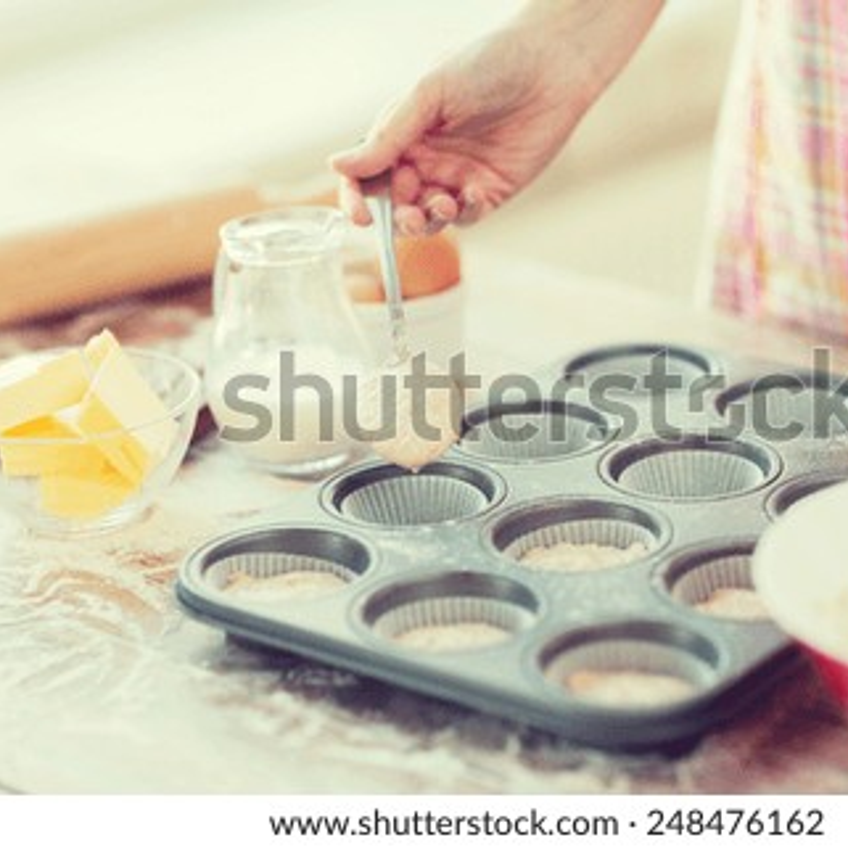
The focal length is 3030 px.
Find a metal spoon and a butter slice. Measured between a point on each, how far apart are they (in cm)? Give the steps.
Metal spoon: pixel (387, 260), depth ≈ 139.2 cm
Butter slice: pixel (122, 413), depth ≈ 131.3 cm
Offset across the image ≈ 13.1 cm
Depth offset = 139.2 - 131.3 = 7.9 cm
Straight-line distance = √(offset across the image² + depth offset²) = √(13.1² + 7.9²) = 15.3 cm
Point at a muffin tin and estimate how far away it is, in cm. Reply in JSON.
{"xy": [582, 487], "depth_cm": 128.1}
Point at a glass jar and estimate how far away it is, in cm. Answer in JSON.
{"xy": [283, 342], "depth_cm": 141.1}
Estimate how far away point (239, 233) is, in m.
1.399
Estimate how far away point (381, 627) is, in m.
1.195
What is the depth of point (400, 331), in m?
1.405
